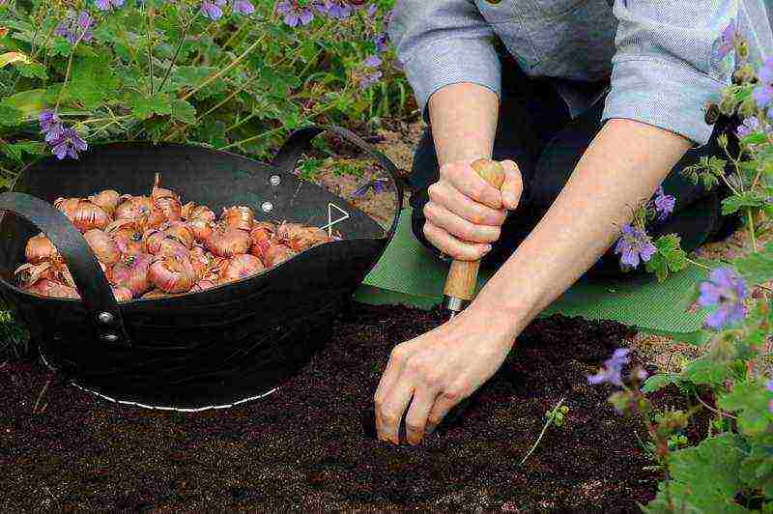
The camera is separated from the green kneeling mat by 1.74 meters.
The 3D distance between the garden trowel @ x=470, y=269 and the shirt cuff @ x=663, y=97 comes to 0.27 meters.
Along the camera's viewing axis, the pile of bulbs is 1.46 meters out.
